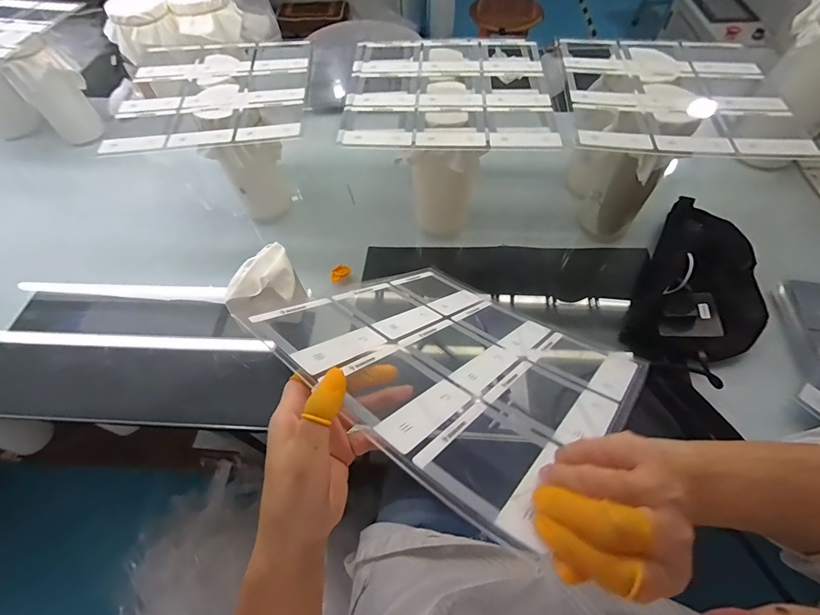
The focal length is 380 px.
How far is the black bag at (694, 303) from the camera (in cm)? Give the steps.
Opposite edges: (728, 220), (662, 364)
True size ≈ 23.8 cm
Apparent size = √((728 - 662)² + (364 - 220)²) = 158 px
Distance from the camera = focal length · true size / apparent size = 380 · 23.8 / 158 = 57.2 cm
